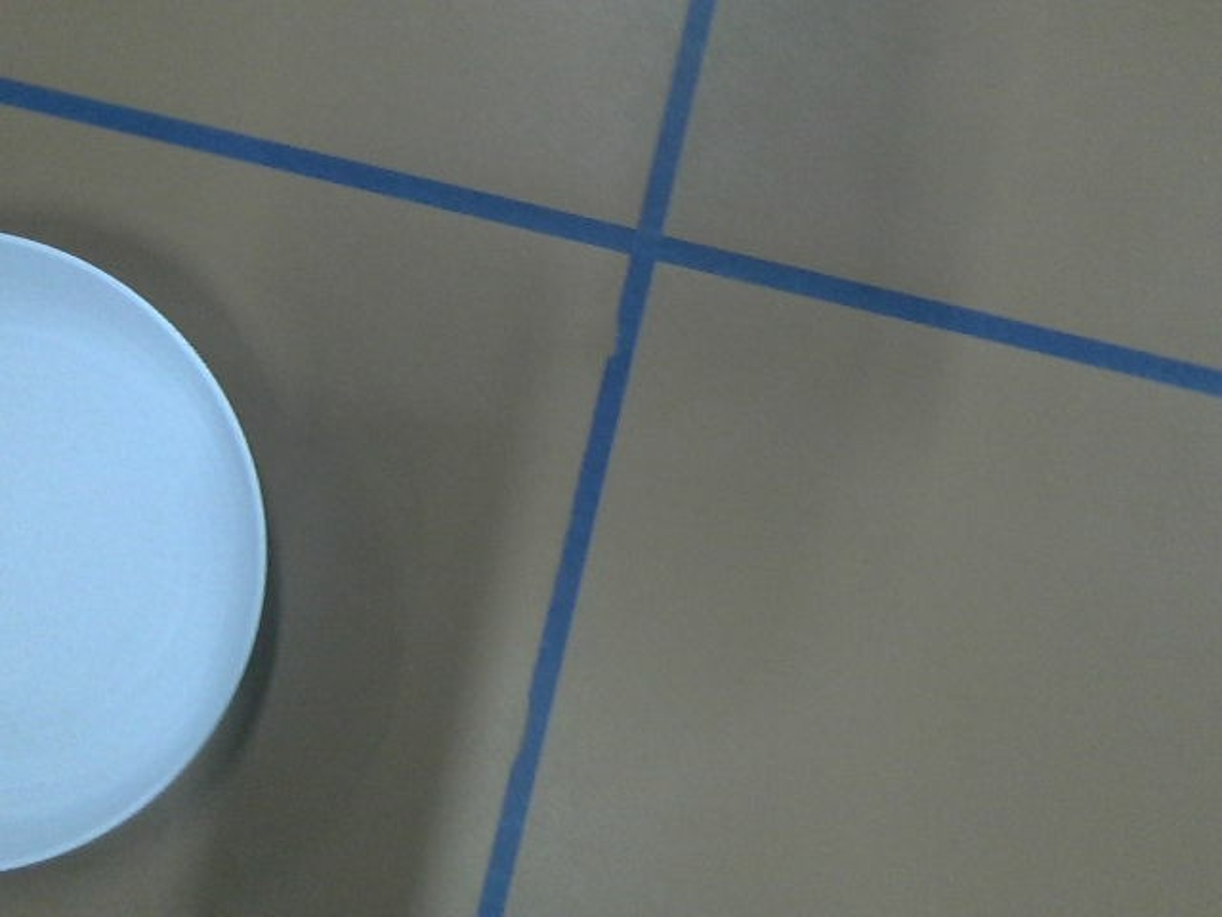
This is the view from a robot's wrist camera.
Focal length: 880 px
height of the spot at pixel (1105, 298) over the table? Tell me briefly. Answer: It's 0.0 cm up.
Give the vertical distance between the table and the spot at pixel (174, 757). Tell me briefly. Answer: It's 1.7 cm up.
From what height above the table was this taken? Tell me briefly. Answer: The camera is at 34.3 cm.
